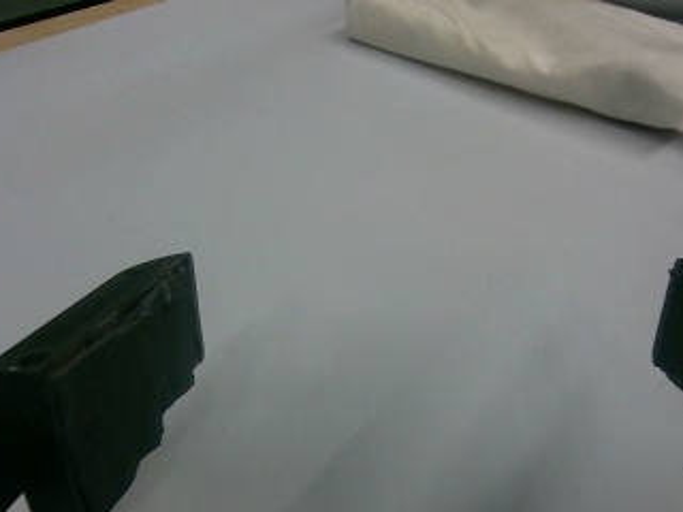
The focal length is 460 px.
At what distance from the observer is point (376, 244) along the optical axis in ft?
0.586

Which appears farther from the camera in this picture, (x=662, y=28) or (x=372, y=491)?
(x=662, y=28)

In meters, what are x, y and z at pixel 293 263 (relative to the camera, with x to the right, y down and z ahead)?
(-0.017, 0.003, 0.175)

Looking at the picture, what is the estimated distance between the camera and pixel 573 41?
231 mm

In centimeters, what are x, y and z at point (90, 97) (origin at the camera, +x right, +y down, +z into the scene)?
(-14.1, -9.0, 27.4)

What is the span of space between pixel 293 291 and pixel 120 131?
146 millimetres

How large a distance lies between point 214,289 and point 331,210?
5.7 centimetres

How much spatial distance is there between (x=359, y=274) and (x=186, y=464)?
0.080 metres

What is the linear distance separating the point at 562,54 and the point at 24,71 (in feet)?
1.040

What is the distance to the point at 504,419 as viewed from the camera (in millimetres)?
129

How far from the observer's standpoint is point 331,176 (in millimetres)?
209

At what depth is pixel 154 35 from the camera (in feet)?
1.082

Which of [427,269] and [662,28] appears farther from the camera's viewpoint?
[662,28]

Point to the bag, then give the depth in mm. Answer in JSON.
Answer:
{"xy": [541, 50], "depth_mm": 239}

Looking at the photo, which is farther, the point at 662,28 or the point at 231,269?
the point at 662,28

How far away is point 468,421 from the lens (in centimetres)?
13.0

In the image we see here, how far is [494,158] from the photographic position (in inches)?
8.29

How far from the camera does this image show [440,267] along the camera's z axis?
169 millimetres
